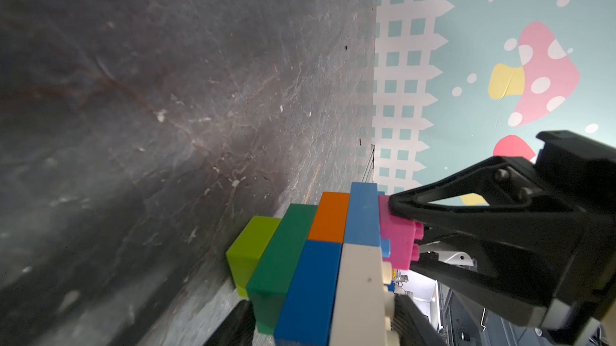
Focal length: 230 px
Would the white brick at [358, 303] have to move rightward in the image to sit directly above or below the lime brick at [250, 247]?
No
If the robot visits the lime brick at [250, 247] first and then the white brick at [358, 303], which way does it travel between them, right or left?
Right
A vertical line sweeps across the photo from right to left. Which does it reach last, the pink brick at [398, 237] or the dark green brick at [280, 254]?
The dark green brick
Reading the objects left to right like words in a sentence, does the pink brick at [398, 237] come after or before the dark green brick at [280, 254]?
After
